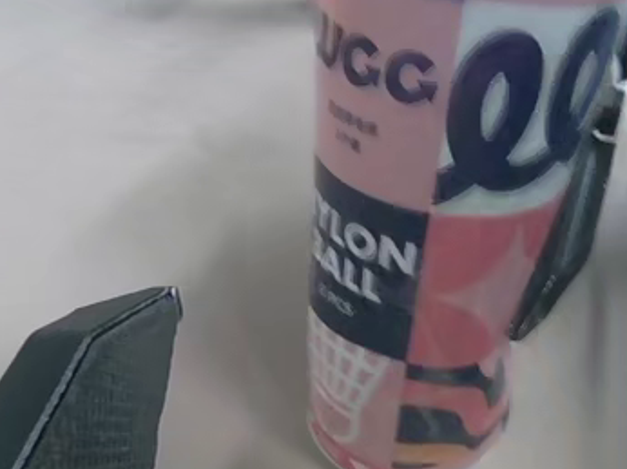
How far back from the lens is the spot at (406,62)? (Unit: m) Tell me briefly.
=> 0.130 metres, roughly.
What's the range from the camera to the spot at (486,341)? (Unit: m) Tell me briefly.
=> Looks like 0.167 metres.
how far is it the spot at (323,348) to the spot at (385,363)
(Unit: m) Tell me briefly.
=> My estimate is 0.019 metres.
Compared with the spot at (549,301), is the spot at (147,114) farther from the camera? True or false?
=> True
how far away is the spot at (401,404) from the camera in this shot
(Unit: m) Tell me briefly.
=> Approximately 0.174 metres.
